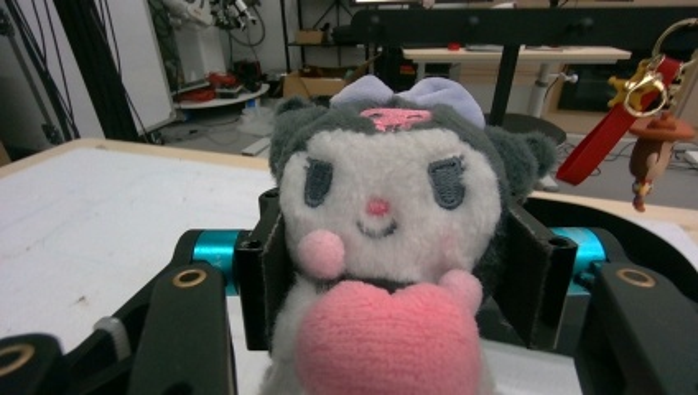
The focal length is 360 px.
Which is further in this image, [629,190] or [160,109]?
[160,109]

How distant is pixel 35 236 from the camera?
1.169 feet

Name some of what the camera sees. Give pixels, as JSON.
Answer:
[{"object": "plush doll", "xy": [384, 247]}]

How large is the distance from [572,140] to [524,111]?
607 millimetres

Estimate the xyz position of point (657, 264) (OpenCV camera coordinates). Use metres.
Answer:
(0.245, 0.054, 0.282)

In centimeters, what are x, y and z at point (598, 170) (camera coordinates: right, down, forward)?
(129.7, -13.7, 185.2)

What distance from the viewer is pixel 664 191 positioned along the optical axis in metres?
1.65

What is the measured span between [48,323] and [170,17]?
108.50 inches

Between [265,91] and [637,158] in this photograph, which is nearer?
[637,158]

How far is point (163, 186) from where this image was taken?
438 mm

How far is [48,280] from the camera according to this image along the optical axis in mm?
299

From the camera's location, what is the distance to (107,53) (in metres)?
1.16

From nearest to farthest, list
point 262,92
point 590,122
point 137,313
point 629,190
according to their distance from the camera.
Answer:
point 137,313, point 629,190, point 590,122, point 262,92

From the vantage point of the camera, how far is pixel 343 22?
293.9 centimetres

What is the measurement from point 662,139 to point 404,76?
243.1 cm

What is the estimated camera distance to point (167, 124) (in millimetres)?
2312

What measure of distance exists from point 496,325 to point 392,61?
2.51 m

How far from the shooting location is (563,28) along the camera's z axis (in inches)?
9.47
